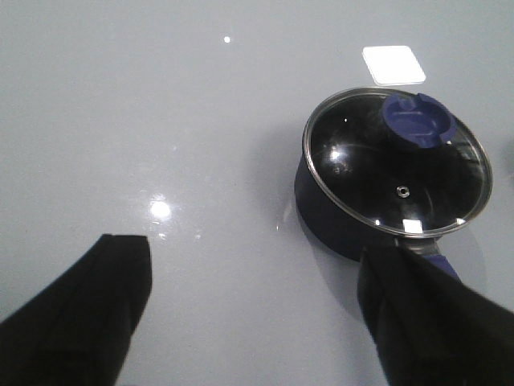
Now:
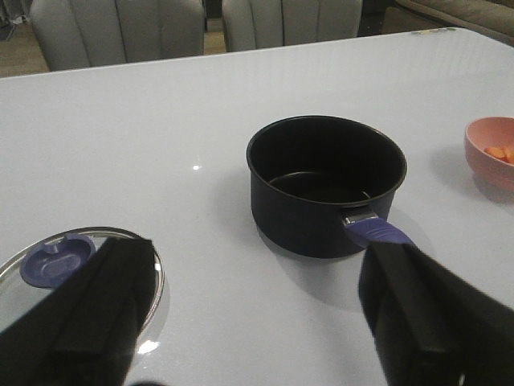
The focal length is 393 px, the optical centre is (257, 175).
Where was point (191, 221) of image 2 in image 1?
[229, 187]
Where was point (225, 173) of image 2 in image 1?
[271, 129]
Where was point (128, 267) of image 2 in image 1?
on the gripper
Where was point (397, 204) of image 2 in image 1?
hidden
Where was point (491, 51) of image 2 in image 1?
out of view
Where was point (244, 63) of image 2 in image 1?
out of view
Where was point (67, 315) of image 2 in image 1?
on the gripper
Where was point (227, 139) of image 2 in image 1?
[279, 80]
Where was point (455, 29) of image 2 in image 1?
out of view
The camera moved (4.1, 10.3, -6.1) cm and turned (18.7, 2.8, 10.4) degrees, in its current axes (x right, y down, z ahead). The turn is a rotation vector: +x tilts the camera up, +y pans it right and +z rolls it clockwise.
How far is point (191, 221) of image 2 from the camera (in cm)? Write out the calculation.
In image 1: (229, 187)
Lens distortion: small
With the camera's turn undone = (229, 187) rotated by (-18.7, -2.8, -10.4) degrees = (222, 328)
Shift in y = 328 - 221 = 107 px
Pixels from centre = 328 - 175 = 153 px
Depth = (focal length * move down - pixels from centre * move ahead) / shift = (393 * 10.3 - 153 * (-6.1)) / 107 = (4047.9 - (-933.3)) / 107 = 4981.2 / 107 = 46.6 cm
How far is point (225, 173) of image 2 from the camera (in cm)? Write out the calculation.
In image 1: (271, 129)
Lens distortion: small
With the camera's turn undone = (271, 129) rotated by (-18.7, -2.8, -10.4) degrees = (255, 258)
Shift in y = 258 - 173 = 85 px
Pixels from centre = 258 - 175 = 83 px
Depth = (focal length * move down - pixels from centre * move ahead) / shift = (393 * 10.3 - 83 * (-6.1)) / 85 = (4047.9 - (-506.3)) / 85 = 4554.2 / 85 = 53.6 cm
